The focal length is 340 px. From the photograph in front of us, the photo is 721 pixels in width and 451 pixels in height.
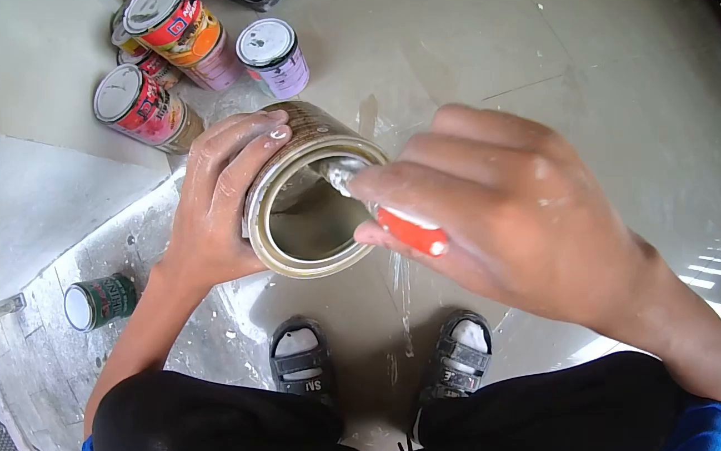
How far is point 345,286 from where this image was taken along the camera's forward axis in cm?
59.8

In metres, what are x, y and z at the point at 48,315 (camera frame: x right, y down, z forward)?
(-0.879, 0.226, 0.634)

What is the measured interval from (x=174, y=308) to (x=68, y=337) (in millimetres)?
780

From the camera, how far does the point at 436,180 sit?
0.12 metres

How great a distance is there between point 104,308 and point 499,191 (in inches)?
26.91

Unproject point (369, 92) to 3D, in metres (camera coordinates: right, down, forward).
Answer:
(0.019, -0.253, 0.617)

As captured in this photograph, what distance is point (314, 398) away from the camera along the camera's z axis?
0.50m

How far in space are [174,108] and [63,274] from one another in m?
0.58

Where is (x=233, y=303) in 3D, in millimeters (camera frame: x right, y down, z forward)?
(-239, 144, 601)

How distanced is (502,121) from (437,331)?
532 millimetres

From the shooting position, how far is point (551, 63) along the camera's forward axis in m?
0.60

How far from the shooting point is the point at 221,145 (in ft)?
0.58

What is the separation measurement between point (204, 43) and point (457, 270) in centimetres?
53.2

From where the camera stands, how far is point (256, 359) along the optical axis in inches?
23.72

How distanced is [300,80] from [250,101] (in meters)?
0.12

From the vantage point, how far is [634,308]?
0.12m

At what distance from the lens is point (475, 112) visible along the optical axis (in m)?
0.13

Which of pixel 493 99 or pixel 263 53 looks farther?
pixel 493 99

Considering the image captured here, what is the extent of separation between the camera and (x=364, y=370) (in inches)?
23.63
